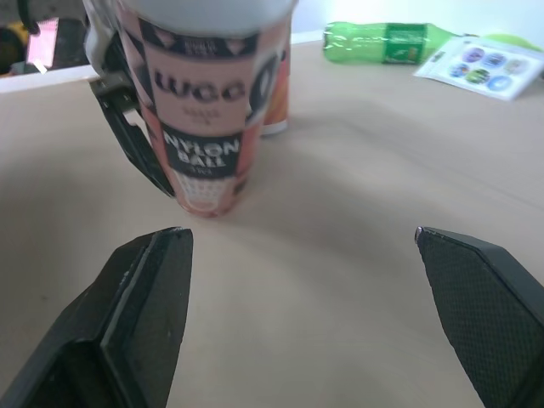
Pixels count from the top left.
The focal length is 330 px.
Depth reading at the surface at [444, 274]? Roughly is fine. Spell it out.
Nine centimetres
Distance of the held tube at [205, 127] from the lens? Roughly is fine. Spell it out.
Fifteen centimetres
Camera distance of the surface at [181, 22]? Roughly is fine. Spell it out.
Eleven centimetres
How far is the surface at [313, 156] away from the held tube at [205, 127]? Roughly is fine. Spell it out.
Sixteen centimetres
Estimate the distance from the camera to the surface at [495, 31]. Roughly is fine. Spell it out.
Fifty-four centimetres
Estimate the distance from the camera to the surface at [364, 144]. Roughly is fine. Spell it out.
Thirty-one centimetres
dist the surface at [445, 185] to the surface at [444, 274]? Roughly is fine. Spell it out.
Nineteen centimetres
